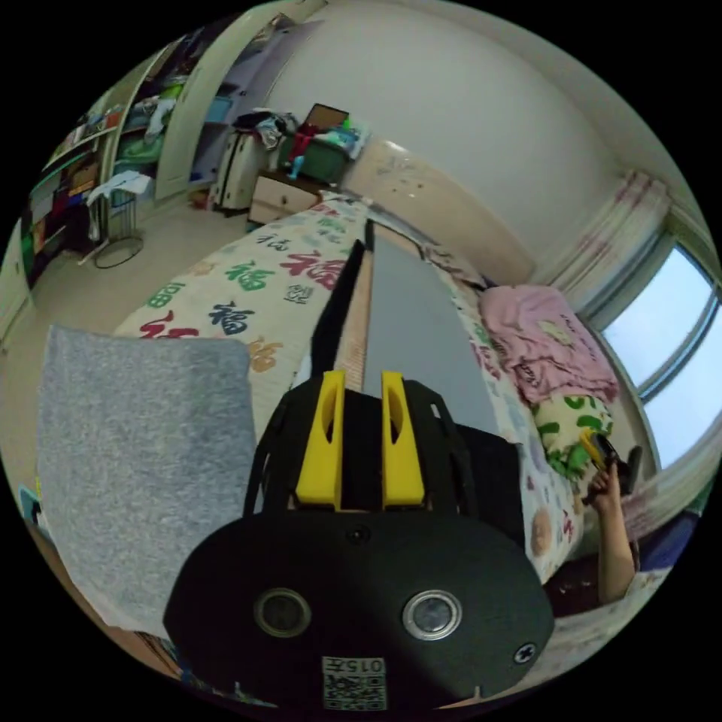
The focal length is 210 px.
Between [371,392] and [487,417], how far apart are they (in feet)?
1.36

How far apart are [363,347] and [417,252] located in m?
1.24

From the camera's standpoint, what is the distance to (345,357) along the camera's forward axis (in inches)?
17.11

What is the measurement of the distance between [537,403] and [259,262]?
1338mm

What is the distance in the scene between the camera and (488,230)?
65.87 inches

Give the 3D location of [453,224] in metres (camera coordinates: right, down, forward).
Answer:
(0.895, -1.425, 1.699)

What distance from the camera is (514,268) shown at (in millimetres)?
1889

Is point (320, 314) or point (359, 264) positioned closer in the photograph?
point (320, 314)

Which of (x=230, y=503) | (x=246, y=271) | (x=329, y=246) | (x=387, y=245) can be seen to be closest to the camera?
(x=230, y=503)

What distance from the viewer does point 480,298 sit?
4.723ft

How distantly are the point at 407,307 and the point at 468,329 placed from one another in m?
0.43

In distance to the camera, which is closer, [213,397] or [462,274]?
[213,397]

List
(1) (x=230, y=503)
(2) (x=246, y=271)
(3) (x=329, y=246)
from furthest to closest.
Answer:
(3) (x=329, y=246), (2) (x=246, y=271), (1) (x=230, y=503)

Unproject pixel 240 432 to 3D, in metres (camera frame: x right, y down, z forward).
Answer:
(-0.135, 0.070, 0.202)

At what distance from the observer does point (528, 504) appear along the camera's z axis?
0.47 meters

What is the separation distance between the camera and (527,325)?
3.297 ft

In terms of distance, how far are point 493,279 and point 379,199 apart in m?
1.49

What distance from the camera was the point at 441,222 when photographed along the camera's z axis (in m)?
1.71

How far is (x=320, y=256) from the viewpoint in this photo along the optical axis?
0.68 meters

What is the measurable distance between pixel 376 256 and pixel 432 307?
1.175 ft

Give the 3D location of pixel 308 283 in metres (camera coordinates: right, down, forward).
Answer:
(-0.152, -0.235, 0.546)

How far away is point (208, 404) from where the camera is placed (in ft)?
0.65

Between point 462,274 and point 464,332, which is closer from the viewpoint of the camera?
point 464,332
